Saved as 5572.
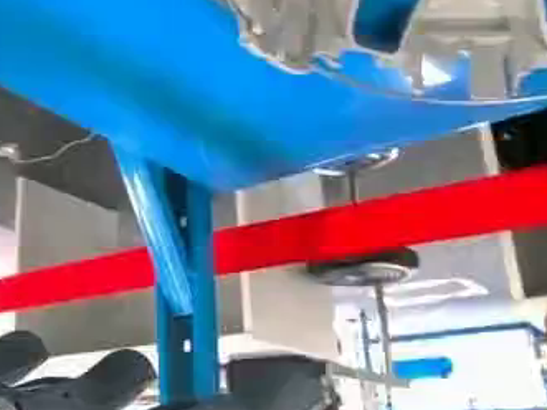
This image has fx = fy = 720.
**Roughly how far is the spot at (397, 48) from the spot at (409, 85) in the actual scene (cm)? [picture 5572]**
around 3.5 cm

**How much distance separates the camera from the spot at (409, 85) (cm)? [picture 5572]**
around 45.3 cm

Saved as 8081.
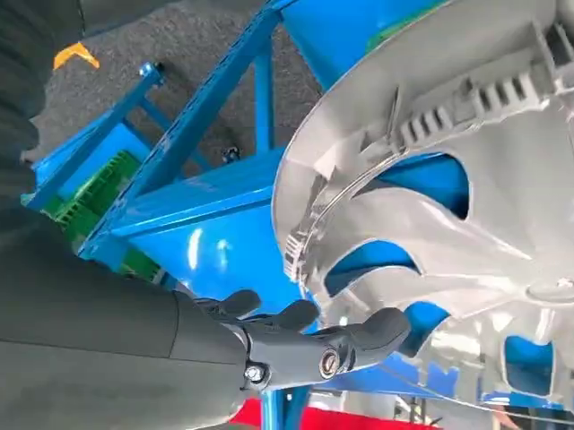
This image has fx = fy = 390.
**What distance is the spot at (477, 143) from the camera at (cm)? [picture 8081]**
around 18.7 cm

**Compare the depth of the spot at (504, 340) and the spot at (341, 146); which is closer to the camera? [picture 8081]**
the spot at (341, 146)

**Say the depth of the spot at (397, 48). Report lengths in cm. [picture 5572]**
around 42.4 cm

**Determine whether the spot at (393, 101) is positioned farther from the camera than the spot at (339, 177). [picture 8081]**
nope

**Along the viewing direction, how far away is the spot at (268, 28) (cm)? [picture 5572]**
around 35.7 cm

